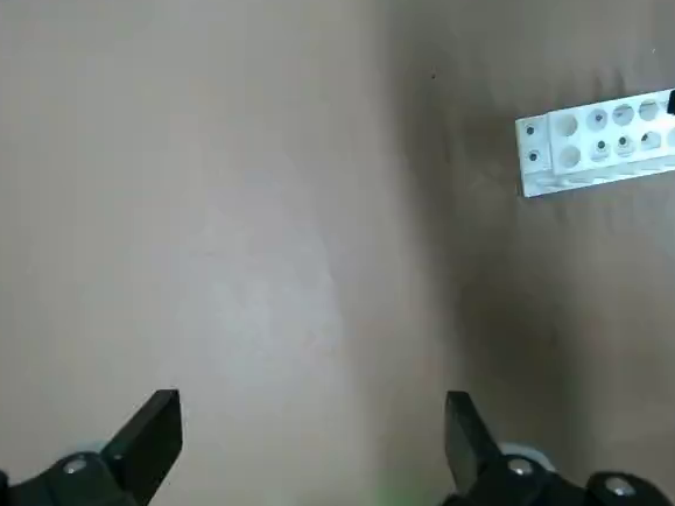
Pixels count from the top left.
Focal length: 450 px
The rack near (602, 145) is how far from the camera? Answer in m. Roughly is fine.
about 0.49 meters
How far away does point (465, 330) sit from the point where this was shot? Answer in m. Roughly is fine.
about 0.63 meters
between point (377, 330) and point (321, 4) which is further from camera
point (377, 330)
